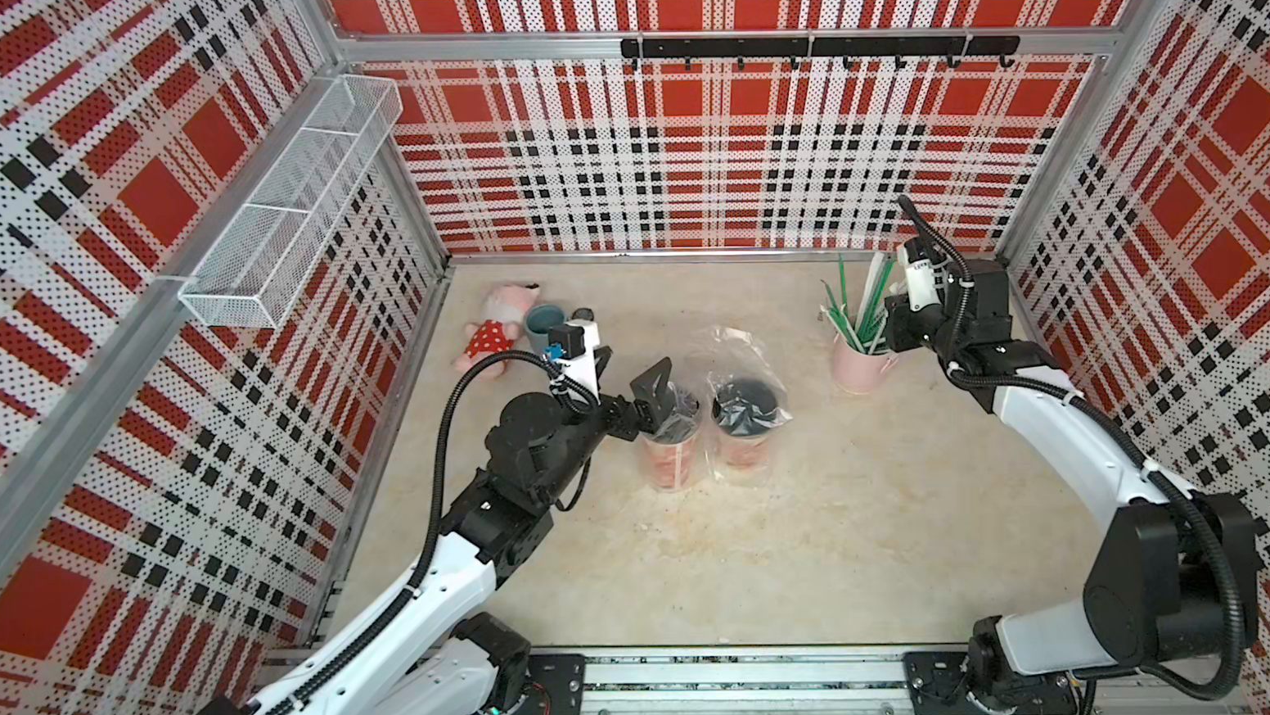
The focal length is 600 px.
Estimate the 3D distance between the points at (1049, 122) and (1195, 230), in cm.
32.5
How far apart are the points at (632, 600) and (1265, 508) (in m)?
0.79
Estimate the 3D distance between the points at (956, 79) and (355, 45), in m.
0.94
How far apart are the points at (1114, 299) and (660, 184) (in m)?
0.80
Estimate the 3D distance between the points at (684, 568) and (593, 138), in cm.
73.2
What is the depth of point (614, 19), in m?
0.90
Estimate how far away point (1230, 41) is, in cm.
75.1
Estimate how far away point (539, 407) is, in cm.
56.7
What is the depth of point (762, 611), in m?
0.81
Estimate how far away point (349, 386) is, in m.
0.97
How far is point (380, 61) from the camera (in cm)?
95.0
